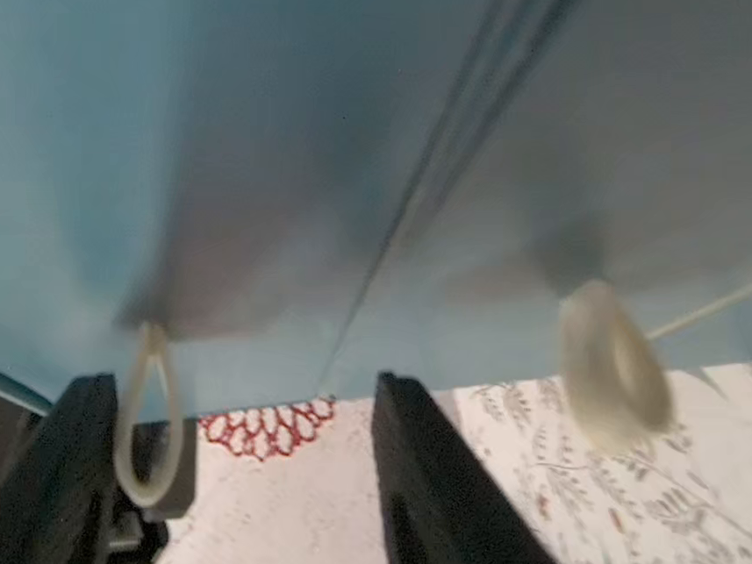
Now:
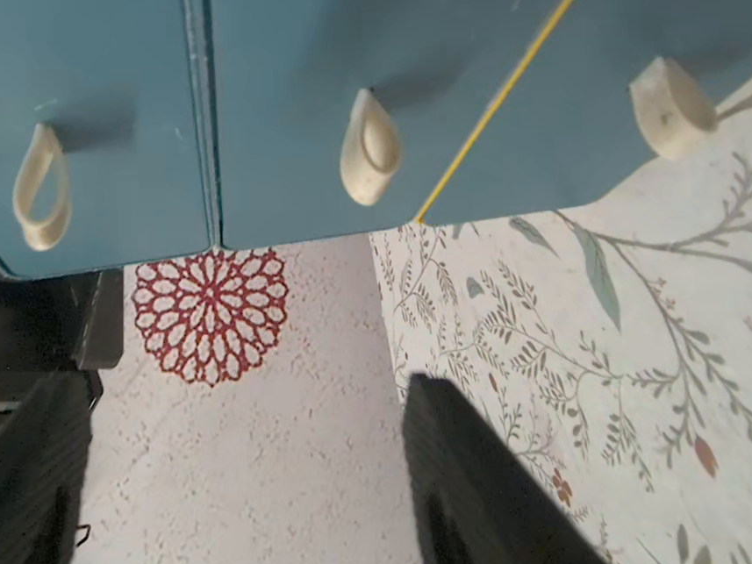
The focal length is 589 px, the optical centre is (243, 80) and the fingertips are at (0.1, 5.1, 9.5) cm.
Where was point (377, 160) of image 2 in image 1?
[631, 389]
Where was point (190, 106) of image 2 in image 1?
[350, 298]
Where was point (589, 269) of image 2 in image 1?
out of view
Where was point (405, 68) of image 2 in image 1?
[639, 259]
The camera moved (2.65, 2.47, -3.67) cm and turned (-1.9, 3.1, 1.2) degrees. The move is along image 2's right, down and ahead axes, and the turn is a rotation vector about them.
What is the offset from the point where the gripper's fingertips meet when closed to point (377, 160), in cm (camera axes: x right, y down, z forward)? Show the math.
In image 1: (631, 389)
Lens distortion: small
With the camera's turn undone = (631, 389) rotated by (1.9, -3.1, -1.2) degrees = (587, 347)
Shift in x = 587 - 377 = 210 px
Pixels from centre = 587 - 243 = 344 px
Depth = (focal length * move right - pixels from centre * move ahead) / shift = (589 * 2.65 - 344 * (-3.67)) / 210 = (1560.85 - (-1262.48)) / 210 = 2823.33 / 210 = 13.4 cm
Right of the camera = (x - centre x) * depth / focal length = (377 - 243) * 13.4 / 589 = 3.0 cm
Down from the camera = (y - centre y) * depth / focal length = (160 - 80) * 13.4 / 589 = 1.8 cm
From the fingertips = (right, down, depth) - fingertips = (3.0, 1.8, 13.4) - (0.1, 5.1, 9.5) = (2.9, -3.3, 3.9) cm
Is that point where the fingertips would close? no
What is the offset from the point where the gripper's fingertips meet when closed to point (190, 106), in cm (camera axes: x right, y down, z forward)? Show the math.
In image 1: (350, 298)
Lens distortion: small
With the camera's turn undone = (350, 298) rotated by (1.9, -3.1, -1.2) degrees = (321, 272)
Shift in y = 272 - 106 = 166 px
Pixels from centre = 272 - 80 = 192 px
Depth = (focal length * move down - pixels from centre * move ahead) / shift = (589 * 2.47 - 192 * (-3.67)) / 166 = (1454.83 - (-704.64)) / 166 = 2159.47 / 166 = 13.0 cm
Right of the camera = (x - centre x) * depth / focal length = (190 - 243) * 13.0 / 589 = -1.2 cm
Down from the camera = (y - centre y) * depth / focal length = (106 - 80) * 13.0 / 589 = 0.6 cm
From the fingertips = (right, down, depth) - fingertips = (-1.2, 0.6, 13.0) - (0.1, 5.1, 9.5) = (-1.3, -4.5, 3.5) cm
Is that point where the fingertips would close? no
